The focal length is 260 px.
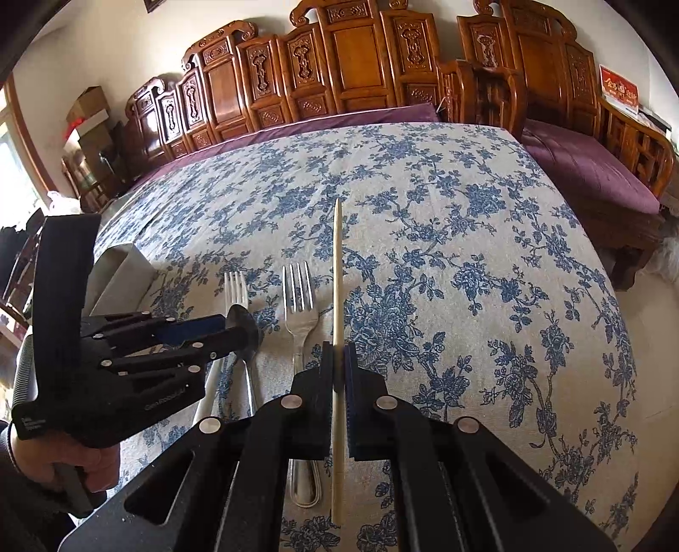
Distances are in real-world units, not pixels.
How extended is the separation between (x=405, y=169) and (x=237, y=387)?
0.316 meters

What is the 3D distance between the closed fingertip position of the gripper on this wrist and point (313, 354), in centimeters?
5.5

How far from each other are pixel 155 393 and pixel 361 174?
329 mm

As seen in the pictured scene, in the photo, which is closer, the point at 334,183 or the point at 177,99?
the point at 334,183

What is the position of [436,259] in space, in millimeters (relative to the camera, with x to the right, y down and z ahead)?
(83, -23, 209)

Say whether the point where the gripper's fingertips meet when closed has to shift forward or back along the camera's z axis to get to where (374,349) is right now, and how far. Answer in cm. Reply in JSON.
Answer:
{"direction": "forward", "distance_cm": 4.3}

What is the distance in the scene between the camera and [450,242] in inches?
8.61

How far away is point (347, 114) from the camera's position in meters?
0.915

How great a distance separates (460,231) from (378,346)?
0.137 metres

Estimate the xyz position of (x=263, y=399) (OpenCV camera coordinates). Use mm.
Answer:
(-52, 78, 164)

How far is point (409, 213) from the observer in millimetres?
254

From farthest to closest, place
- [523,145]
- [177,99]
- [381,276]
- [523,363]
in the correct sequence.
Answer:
[177,99], [523,145], [381,276], [523,363]

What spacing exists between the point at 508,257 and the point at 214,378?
0.266 metres

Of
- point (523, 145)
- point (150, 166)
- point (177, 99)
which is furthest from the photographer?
point (150, 166)

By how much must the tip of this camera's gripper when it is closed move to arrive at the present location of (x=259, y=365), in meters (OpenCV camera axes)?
(-0.060, 0.022, 0.052)

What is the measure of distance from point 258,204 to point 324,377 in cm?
29.5

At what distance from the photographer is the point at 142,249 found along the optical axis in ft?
1.148

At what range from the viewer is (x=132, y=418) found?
77 mm

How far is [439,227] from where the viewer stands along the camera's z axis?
0.761 ft

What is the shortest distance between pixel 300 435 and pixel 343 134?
512 mm

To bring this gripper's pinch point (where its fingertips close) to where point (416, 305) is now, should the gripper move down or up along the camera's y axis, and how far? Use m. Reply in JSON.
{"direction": "up", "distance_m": 0.022}

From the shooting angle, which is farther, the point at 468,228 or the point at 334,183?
the point at 334,183

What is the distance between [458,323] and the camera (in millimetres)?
170

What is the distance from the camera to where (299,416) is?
0.244 ft

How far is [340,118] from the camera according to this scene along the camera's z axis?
88.1cm

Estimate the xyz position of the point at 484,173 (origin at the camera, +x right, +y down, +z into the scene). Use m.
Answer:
(0.192, -0.149, 0.282)

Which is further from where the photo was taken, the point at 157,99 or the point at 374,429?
the point at 157,99
